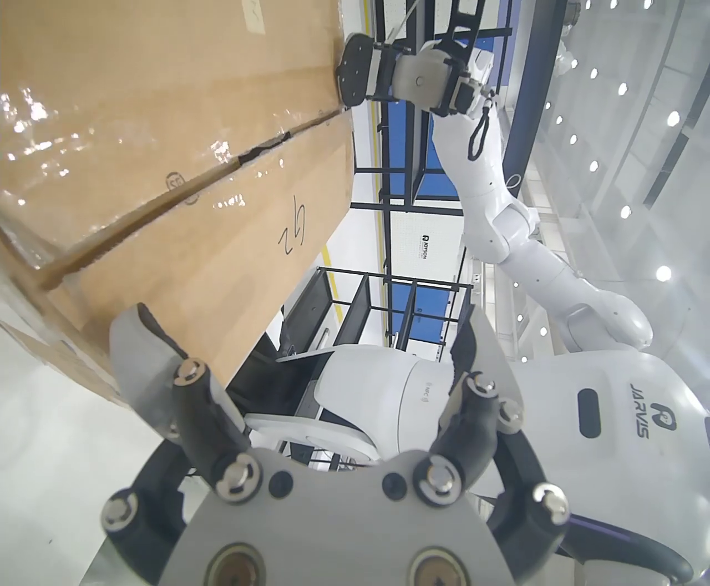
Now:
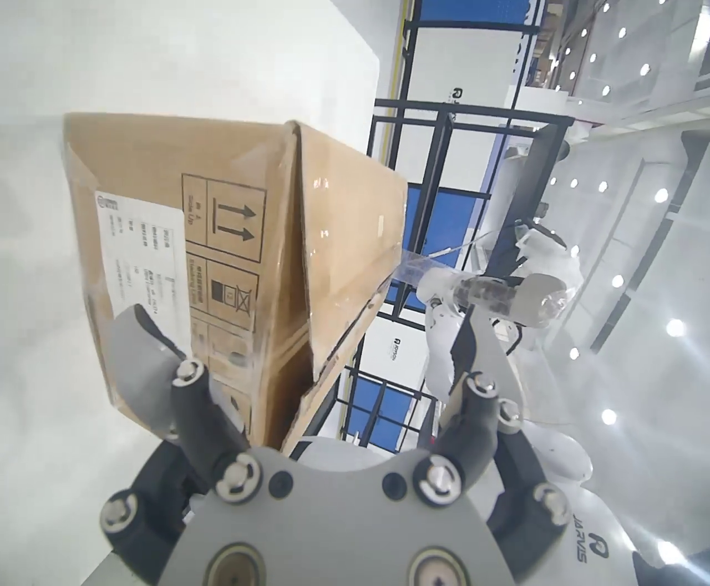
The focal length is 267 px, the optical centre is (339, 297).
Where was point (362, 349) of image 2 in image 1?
[391, 255]
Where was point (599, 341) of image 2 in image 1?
[653, 193]
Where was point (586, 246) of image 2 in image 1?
[634, 82]
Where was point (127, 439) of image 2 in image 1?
[80, 388]
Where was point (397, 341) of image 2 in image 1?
[425, 237]
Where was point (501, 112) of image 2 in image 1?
out of view
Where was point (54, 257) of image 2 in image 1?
out of view
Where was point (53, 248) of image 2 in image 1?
out of view
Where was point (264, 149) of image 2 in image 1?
out of view
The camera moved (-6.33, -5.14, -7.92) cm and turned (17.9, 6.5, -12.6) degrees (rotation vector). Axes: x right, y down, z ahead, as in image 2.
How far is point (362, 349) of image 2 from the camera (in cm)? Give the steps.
Match in image 1: (391, 255)
Lens distortion: small
With the camera's turn undone = (391, 255) rotated by (-17.9, -6.5, 12.6) degrees = (359, 347)
Parallax in x = 359 − 362 = -3 px, too small to triangulate
Estimated depth ≈ 382.7 cm
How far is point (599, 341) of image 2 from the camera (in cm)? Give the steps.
Match in image 1: (653, 193)
Lens distortion: too large to triangulate
Estimated depth ≈ 372.1 cm
